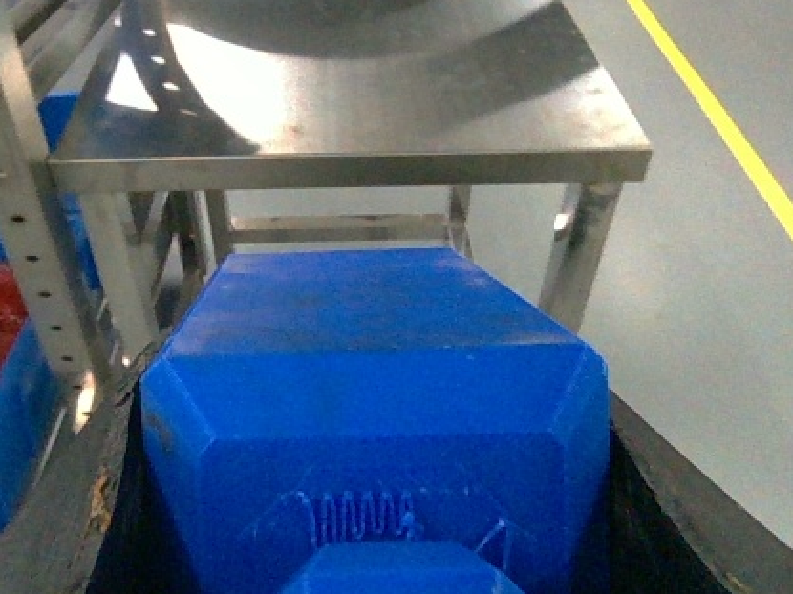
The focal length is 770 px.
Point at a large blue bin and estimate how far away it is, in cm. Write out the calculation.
Location: (352, 396)
Endpoints: (147, 456), (607, 423)
Size in the image = √((607 − 147)² + (456 − 423)²) = 461 px
True size ≈ 4.6 cm
Depth = focal length × true size / size in the image = 770 × 4.6 / 461 = 7.7 cm
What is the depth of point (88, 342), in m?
0.843
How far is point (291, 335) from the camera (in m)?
0.081
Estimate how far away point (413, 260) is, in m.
0.113
